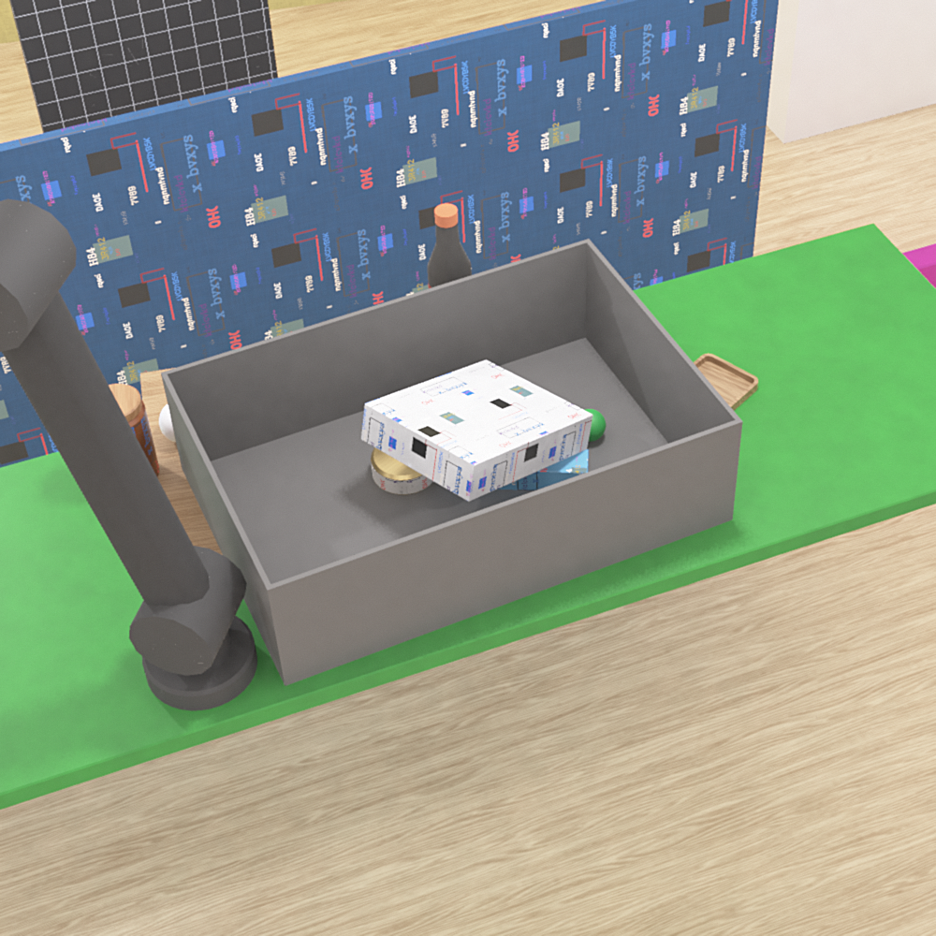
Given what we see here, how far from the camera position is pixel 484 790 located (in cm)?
294.8

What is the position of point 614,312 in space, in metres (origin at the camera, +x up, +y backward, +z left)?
(0.208, -2.268, -0.195)

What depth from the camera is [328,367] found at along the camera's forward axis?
2.23m

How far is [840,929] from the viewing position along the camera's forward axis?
8.967ft

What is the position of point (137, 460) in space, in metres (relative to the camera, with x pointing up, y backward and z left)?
(0.007, -1.771, 0.345)

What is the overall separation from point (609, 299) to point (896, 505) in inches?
18.14

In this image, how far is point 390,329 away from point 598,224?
726mm

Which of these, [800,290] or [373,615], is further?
[800,290]

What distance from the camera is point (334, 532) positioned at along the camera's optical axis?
2150 millimetres

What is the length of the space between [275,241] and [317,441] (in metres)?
0.48

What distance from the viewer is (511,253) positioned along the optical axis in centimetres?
281.6

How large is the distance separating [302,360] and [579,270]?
1.318 ft

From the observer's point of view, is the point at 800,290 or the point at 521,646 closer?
the point at 800,290

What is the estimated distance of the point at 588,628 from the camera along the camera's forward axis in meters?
3.19

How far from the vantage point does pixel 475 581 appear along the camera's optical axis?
2.01m

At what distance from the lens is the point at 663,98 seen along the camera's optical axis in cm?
271.8

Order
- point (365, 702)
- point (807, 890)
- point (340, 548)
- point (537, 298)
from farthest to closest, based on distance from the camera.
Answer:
point (365, 702) → point (807, 890) → point (537, 298) → point (340, 548)
